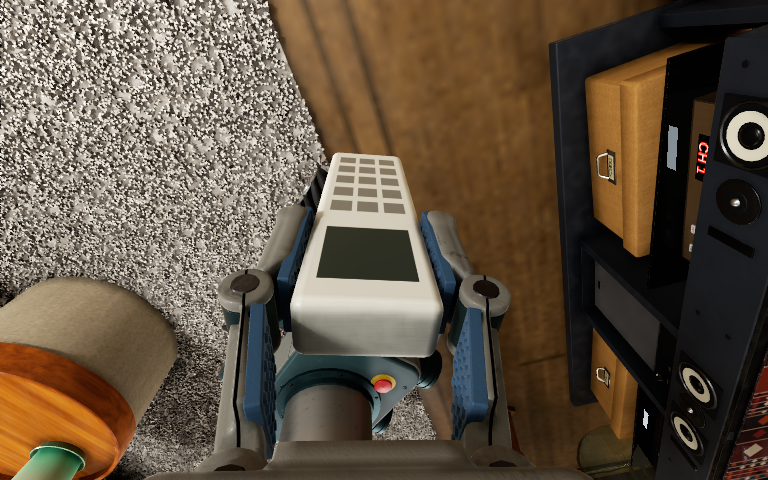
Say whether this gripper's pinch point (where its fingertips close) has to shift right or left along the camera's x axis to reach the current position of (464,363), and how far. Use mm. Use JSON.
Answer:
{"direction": "right", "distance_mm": 27}

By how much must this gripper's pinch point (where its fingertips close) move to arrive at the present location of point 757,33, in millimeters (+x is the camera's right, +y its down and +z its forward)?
(380, -211, 213)

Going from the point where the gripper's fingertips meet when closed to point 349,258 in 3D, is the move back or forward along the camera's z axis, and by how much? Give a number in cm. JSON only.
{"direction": "back", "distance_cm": 2.2}

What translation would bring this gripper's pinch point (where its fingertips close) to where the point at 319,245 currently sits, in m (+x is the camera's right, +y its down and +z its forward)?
(-0.015, -0.003, -0.016)

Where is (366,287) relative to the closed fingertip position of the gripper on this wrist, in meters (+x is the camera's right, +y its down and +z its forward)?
(0.002, 0.009, -0.035)

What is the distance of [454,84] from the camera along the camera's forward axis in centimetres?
77.7

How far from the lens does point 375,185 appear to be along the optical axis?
175mm

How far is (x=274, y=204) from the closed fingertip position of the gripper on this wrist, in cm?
79.9

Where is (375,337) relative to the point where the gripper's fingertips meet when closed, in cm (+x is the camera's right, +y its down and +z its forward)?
(0.4, 2.3, -3.5)

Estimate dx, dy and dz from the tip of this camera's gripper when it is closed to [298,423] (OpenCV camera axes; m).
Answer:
(-0.130, 0.289, 0.424)

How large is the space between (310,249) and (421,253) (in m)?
0.038

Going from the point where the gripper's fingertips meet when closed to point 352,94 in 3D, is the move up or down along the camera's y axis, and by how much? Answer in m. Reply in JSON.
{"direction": "up", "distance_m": 0.329}

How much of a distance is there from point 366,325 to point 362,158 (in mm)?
137

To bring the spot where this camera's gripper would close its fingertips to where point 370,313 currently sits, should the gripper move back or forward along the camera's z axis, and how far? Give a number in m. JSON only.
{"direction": "back", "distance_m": 0.040}

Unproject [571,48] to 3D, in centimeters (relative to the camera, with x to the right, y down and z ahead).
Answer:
(36.2, -37.0, 67.5)

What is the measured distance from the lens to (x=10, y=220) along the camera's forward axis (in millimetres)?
875

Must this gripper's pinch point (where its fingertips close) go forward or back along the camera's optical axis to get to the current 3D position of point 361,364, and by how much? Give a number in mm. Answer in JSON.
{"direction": "forward", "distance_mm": 486}

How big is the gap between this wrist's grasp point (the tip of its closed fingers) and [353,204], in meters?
0.027

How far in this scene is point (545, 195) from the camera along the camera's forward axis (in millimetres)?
919
